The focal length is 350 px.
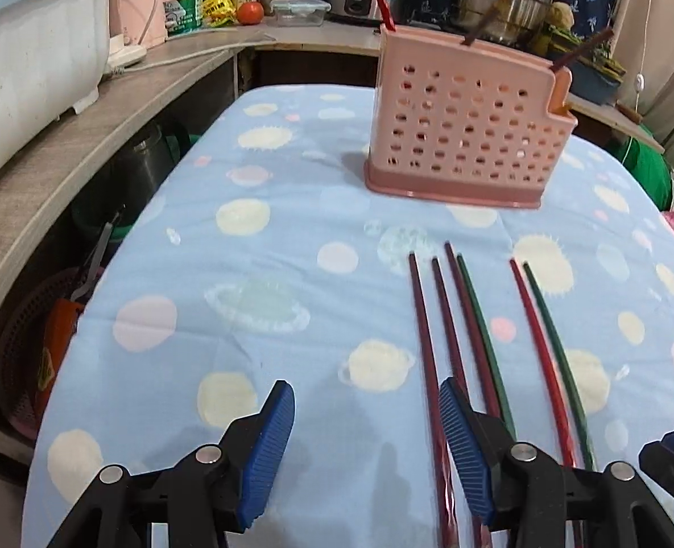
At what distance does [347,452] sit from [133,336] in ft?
0.502

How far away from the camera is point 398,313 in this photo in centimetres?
22.4

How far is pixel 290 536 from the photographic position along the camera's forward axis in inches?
5.21

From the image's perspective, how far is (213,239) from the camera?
0.259m

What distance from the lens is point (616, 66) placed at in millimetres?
554

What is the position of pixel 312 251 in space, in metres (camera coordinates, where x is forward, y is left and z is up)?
(0.255, 0.018, 0.016)

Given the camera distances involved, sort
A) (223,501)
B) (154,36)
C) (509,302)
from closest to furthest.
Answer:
(223,501) → (509,302) → (154,36)

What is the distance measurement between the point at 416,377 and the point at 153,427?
0.510ft

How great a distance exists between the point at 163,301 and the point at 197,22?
0.792m

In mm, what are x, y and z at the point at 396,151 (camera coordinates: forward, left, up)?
(280, -48, 104)

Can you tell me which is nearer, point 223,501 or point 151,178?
point 223,501

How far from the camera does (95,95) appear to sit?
322 mm

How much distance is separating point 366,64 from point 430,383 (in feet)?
2.436

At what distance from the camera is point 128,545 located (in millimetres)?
48

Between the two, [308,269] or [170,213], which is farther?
[170,213]

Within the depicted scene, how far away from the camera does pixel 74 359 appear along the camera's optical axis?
0.602 ft

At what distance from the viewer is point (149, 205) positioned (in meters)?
0.288
